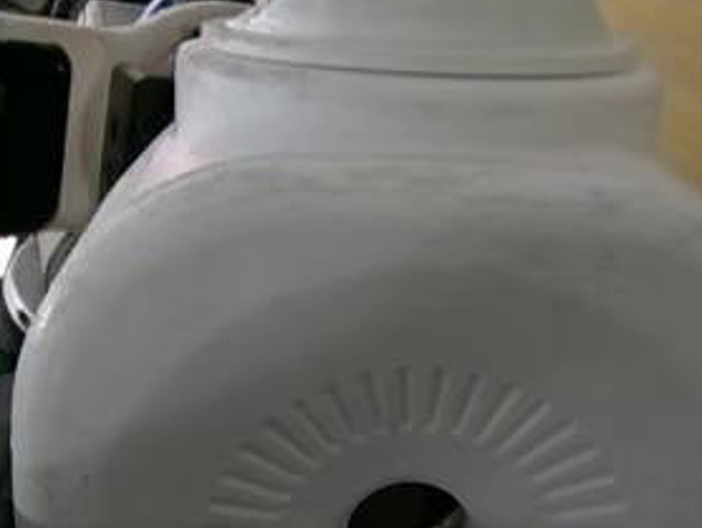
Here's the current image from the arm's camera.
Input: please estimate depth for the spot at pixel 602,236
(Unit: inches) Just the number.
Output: 2.4
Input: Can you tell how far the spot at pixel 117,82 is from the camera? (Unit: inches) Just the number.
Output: 7.9
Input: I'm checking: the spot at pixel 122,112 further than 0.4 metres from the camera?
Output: no
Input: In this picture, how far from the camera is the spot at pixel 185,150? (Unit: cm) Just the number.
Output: 7.0
